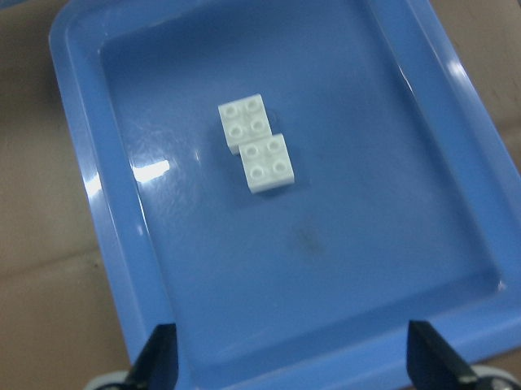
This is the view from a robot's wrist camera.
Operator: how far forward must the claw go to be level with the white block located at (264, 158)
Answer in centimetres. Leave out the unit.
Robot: 10.6
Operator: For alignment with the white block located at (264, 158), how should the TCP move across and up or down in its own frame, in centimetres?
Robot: left 1.1, up 7.5
